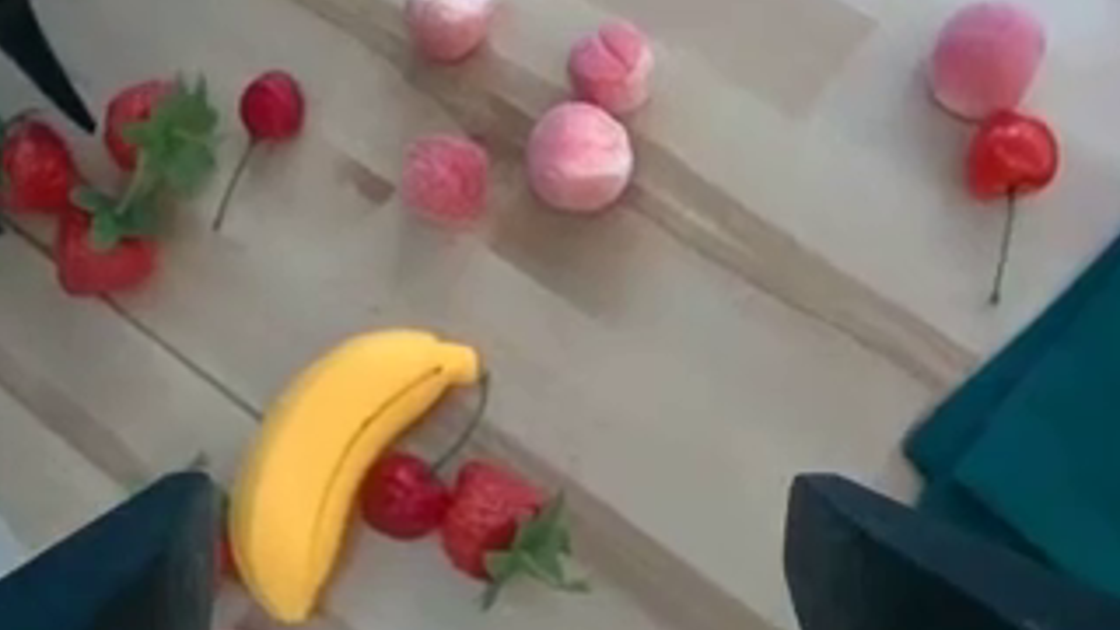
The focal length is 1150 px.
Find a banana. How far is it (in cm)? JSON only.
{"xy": [386, 372], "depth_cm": 33.4}
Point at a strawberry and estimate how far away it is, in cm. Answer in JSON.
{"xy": [404, 491], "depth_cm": 33.3}
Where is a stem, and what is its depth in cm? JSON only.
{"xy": [456, 442], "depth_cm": 35.4}
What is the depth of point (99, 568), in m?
0.082
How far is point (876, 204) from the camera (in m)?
0.351
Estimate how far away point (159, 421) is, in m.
0.370
